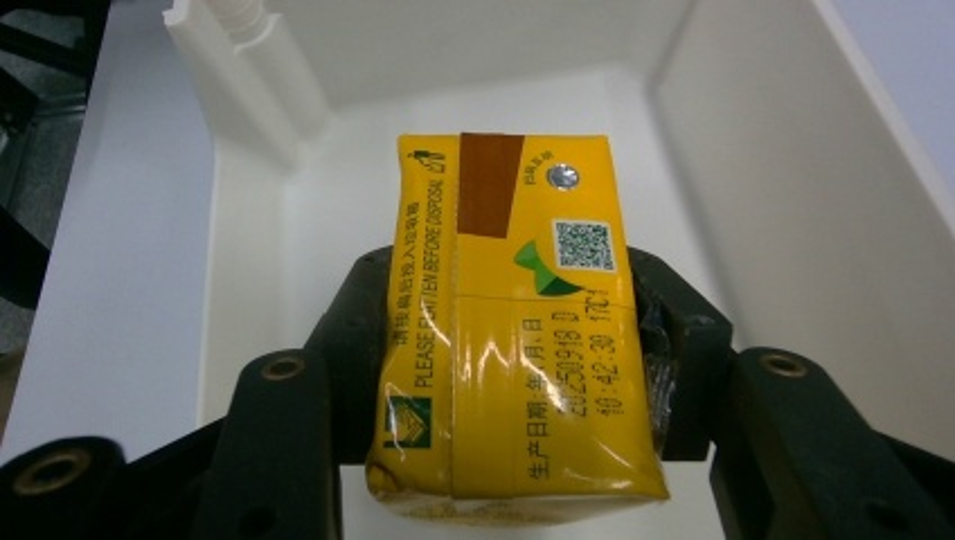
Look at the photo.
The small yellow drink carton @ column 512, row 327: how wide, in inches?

1.6 inches.

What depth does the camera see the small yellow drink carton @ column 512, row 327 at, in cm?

7.8 centimetres.

